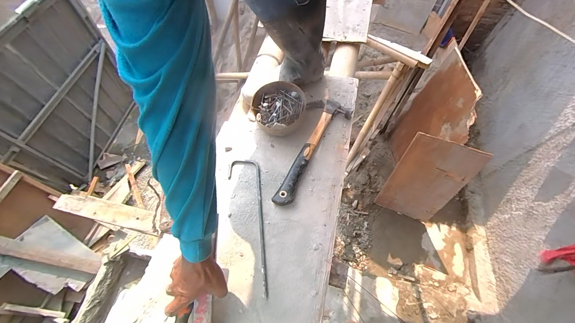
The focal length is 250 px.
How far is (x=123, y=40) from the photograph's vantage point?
218 millimetres

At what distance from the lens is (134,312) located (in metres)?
0.48

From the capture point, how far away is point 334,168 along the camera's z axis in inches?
25.31

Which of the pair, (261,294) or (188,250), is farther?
(261,294)

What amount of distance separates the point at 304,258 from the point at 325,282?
0.204ft

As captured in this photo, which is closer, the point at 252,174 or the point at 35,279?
the point at 252,174

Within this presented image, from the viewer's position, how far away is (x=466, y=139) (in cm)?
215.0

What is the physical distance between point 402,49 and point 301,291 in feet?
7.68

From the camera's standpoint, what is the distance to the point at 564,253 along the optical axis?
1.90 meters

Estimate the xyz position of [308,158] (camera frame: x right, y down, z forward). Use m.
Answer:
(0.054, -0.008, 0.635)

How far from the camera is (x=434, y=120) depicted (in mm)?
2422

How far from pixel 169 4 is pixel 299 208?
476 millimetres

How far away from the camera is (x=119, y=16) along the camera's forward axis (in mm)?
207

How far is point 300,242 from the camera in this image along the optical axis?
21.88 inches

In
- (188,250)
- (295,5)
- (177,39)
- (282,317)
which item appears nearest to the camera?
(177,39)

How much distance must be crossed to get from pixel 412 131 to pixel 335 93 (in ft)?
7.17

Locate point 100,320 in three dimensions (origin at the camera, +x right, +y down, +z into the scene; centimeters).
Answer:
(-153.8, 131.5, 207.1)

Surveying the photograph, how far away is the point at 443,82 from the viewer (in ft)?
7.70

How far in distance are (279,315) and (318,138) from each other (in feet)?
1.34

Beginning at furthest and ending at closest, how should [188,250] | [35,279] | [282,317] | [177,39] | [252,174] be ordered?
[35,279] → [252,174] → [282,317] → [188,250] → [177,39]

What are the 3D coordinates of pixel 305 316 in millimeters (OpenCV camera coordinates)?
(34, 300, 486)

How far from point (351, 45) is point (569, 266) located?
241.1cm

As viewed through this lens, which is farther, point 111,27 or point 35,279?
point 35,279
